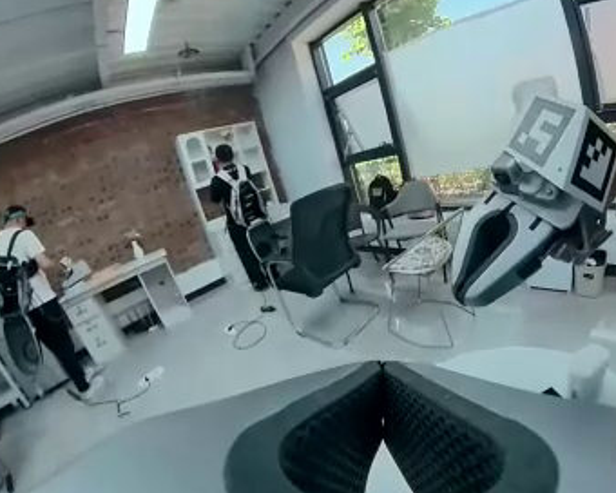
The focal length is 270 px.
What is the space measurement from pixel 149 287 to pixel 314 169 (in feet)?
9.429

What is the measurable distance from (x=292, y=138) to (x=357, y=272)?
2399mm

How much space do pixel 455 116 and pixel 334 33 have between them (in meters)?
2.160

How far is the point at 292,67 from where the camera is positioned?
3.604m

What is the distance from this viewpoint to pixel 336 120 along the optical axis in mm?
3891

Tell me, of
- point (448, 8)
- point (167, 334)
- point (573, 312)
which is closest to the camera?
point (573, 312)

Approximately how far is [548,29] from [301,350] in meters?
3.584

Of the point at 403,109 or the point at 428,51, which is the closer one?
the point at 428,51

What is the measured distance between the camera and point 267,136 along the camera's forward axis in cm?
473.1

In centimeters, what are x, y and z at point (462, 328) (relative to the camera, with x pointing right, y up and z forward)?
(114.3, -65.6, 181.5)

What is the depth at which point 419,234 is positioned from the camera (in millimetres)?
2546

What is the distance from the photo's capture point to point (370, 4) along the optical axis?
2.587 meters

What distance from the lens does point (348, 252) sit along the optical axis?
236.6 cm

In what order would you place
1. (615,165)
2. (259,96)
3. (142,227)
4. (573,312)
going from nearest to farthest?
(615,165) → (573,312) → (142,227) → (259,96)

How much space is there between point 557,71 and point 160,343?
5014 millimetres

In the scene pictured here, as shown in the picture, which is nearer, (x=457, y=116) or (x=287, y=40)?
(x=457, y=116)

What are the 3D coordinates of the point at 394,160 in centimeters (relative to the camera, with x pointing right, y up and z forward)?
(112.8, 117.2, 344.0)

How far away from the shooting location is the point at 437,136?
2.786 metres

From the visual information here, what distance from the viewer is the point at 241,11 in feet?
9.513

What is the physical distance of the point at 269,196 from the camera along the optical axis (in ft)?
15.294

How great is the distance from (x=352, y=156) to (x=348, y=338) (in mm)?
2757

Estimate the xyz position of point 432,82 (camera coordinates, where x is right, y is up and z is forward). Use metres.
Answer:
(1.312, 1.863, 2.533)

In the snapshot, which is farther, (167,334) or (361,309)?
(167,334)
